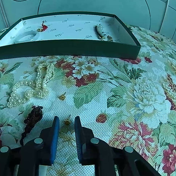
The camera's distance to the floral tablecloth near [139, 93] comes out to 16.8 cm.
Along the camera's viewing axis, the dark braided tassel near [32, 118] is 11.6 cm out.
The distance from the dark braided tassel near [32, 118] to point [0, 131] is 5.4 cm.
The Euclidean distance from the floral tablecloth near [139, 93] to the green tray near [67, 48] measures 14.8 cm.
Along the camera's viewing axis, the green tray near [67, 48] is 19.4 cm out.
